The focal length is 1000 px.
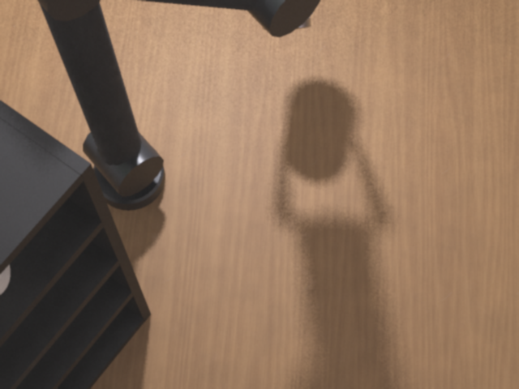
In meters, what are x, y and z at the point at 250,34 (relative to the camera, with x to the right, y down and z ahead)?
(-0.015, -0.286, 1.780)

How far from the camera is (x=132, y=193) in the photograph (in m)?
1.596

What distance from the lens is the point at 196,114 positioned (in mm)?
1718

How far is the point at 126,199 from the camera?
5.309 feet

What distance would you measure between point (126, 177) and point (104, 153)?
0.054 metres

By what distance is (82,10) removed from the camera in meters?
1.135

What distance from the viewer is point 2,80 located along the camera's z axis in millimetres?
1750

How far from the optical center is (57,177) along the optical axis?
3.468ft

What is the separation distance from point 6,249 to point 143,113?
724 millimetres

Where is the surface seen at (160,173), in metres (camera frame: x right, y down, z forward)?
(-0.163, -0.034, 1.636)

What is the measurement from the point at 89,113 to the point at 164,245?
0.316 m

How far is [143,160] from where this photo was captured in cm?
153.6

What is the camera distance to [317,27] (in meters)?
1.784

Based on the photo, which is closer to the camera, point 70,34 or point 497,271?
point 70,34

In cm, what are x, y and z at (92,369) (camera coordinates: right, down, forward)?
(-25.6, 26.9, 152.7)

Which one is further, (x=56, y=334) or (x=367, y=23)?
(x=367, y=23)

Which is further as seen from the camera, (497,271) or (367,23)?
(367,23)

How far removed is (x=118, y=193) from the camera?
156.1cm

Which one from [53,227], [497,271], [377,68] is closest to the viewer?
[53,227]

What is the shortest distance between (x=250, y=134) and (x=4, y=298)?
2.157ft

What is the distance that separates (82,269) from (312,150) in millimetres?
529

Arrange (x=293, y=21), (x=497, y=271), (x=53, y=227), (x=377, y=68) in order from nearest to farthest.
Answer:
(x=53, y=227) → (x=293, y=21) → (x=497, y=271) → (x=377, y=68)

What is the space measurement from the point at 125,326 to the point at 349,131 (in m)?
0.500
